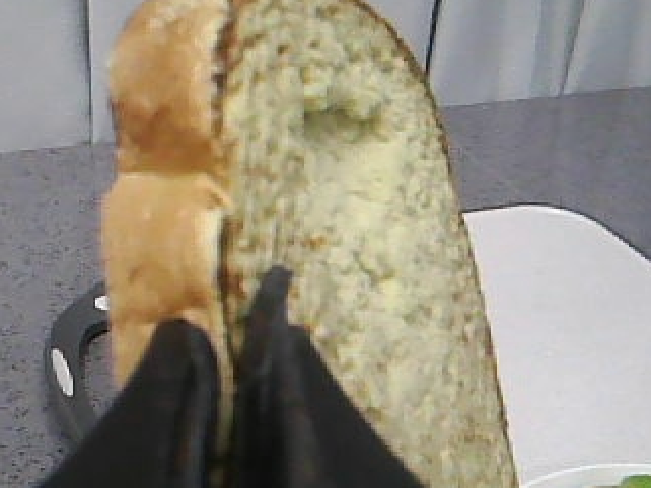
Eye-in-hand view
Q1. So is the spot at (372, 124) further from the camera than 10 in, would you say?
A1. no

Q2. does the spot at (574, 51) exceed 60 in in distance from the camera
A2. no

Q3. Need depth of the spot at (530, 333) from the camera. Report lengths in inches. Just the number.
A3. 21.4

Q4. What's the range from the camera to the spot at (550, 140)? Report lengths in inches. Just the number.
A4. 31.4

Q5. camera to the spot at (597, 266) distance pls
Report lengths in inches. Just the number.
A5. 24.1

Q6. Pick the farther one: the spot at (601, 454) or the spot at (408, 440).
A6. spot at (601, 454)

